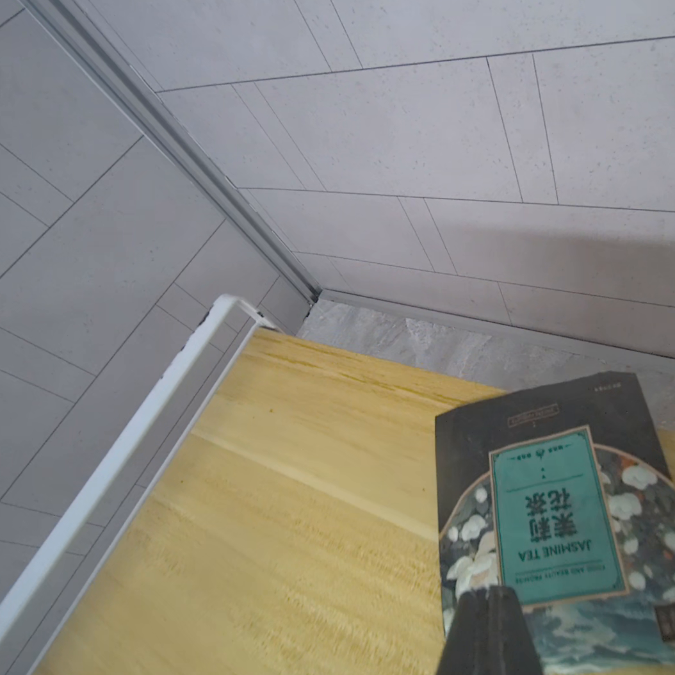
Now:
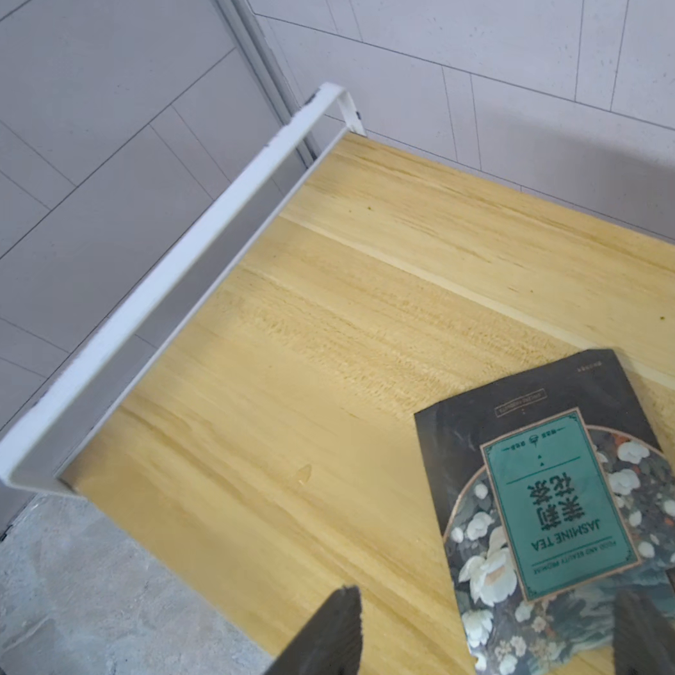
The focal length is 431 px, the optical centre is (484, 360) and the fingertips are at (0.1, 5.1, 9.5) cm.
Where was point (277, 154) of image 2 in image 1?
[171, 384]
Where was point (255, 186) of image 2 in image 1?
[148, 424]
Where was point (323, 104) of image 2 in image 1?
[216, 320]
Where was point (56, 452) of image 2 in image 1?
out of view
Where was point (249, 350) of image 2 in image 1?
[147, 599]
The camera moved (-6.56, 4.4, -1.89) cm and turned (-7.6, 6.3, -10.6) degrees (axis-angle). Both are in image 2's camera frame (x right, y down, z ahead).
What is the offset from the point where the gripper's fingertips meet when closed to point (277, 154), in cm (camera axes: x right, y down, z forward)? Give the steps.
Same point in image 1: (171, 384)
Lens distortion: small
Corrected for the turn = (171, 384) rotated by (7.6, -6.3, 10.6) degrees = (95, 258)
Shift in x = 95 - 277 = -182 px
Pixels from centre = 95 - 484 = -389 px
Depth = (focal length * move right - pixels from centre * move ahead) / shift = (431 * (-6.56) - (-389) * (-1.89)) / (-182) = (-2827.36 - 735.21) / (-182) = -3562.57 / (-182) = 19.6 cm
Right of the camera: about -9.4 cm
Down from the camera: about -8.8 cm
From the fingertips = (right, down, depth) - fingertips = (-9.4, -8.8, 19.6) - (0.1, 5.1, 9.5) = (-9.5, -13.9, 10.1) cm
Between the fingers? no
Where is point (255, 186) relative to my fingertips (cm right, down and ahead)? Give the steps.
Same point in image 1: (148, 424)
Lens distortion: small
Corrected for the turn = (148, 424) rotated by (7.6, -6.3, 10.6) degrees = (64, 297)
Shift in x = 64 - 255 = -191 px
Pixels from centre = 64 - 484 = -420 px
Depth = (focal length * move right - pixels from centre * move ahead) / shift = (431 * (-6.56) - (-420) * (-1.89)) / (-191) = (-2827.36 - 793.8) / (-191) = -3621.16 / (-191) = 19.0 cm
Right of the camera: about -10.1 cm
Down from the camera: about -7.2 cm
From the fingertips = (right, down, depth) - fingertips = (-10.1, -7.2, 19.0) - (0.1, 5.1, 9.5) = (-10.2, -12.3, 9.5) cm
Between the fingers? no
